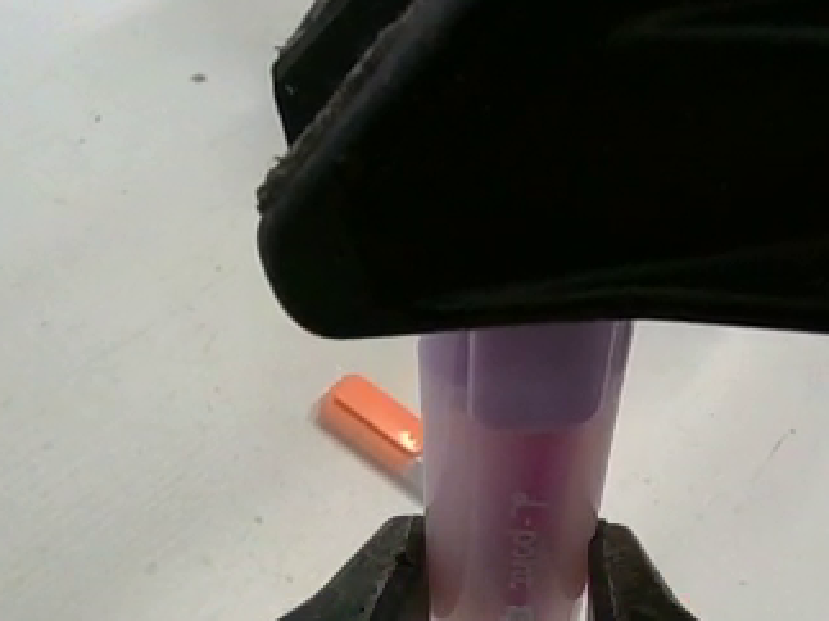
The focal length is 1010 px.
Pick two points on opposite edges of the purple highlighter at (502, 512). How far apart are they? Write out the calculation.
Actual size ≈ 2.2 cm
Opposite edges: (426, 516), (597, 509)
Apparent size = √((597 − 426)² + (516 − 509)²) = 171 px
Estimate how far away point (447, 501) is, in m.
0.125
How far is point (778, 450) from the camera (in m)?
0.465
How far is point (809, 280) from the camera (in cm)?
8.1
